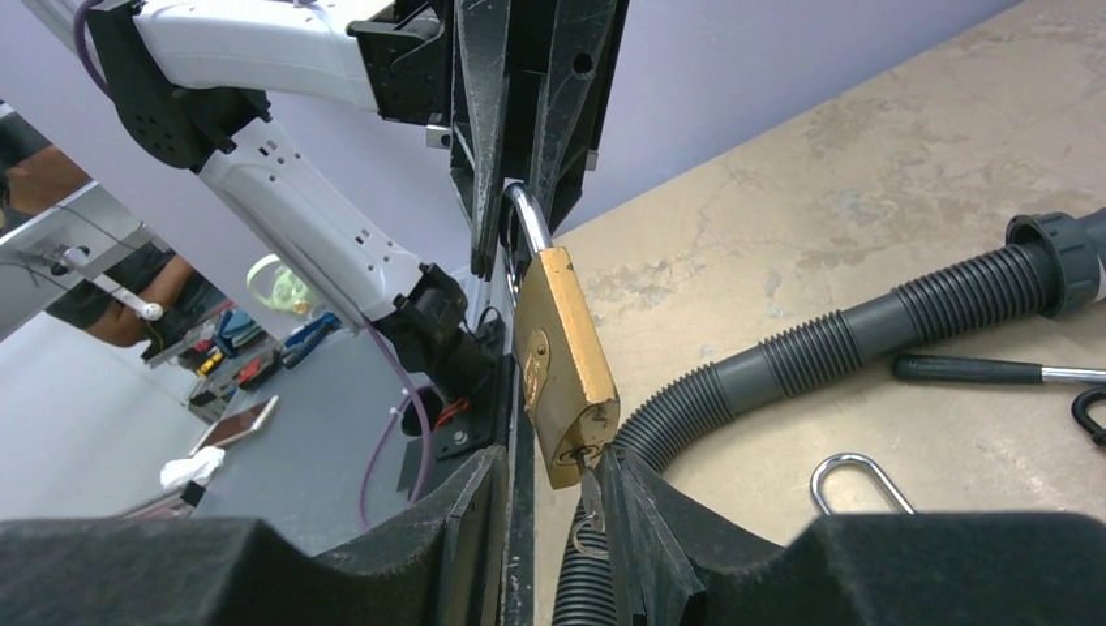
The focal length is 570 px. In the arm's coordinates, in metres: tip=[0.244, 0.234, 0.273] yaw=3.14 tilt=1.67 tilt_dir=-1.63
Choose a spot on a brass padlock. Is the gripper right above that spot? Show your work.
Brass padlock: at (570, 394)
Spot straight below the gripper: (569, 477)
Gap right in the picture ≈ 0.010 m
Gap up in the picture ≈ 0.010 m
Picture right, in the arm's axes = (cos(yaw), sin(yaw)) = (cos(3.14), sin(3.14)) = (-1.000, 0.002)
Picture up, in the arm's axes = (-sin(yaw), cos(yaw)) = (-0.002, -1.000)
Move = gap right × picture right + gap up × picture up = 0.010 × (-1.000, 0.002) + 0.010 × (-0.002, -1.000) = (-0.010, -0.010) m
New position = tip + move = (0.244, 0.234) + (-0.010, -0.010) = (0.234, 0.224) m
Distance to move = √((-0.010)² + (-0.010)²) = 0.014 m
Lined up (within 0.02 m)? 0.014 < 0.02, so yes
